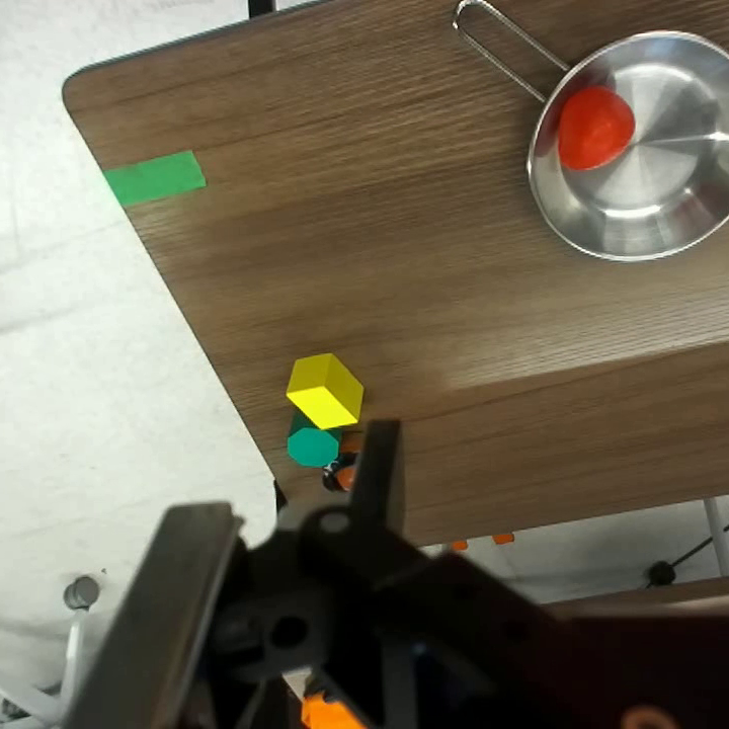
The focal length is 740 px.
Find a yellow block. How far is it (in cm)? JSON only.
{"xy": [324, 393], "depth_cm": 51.1}
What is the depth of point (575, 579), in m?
1.722
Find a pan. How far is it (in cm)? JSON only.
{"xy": [677, 168], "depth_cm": 45.1}
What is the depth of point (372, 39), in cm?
41.2
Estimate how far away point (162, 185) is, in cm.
45.8
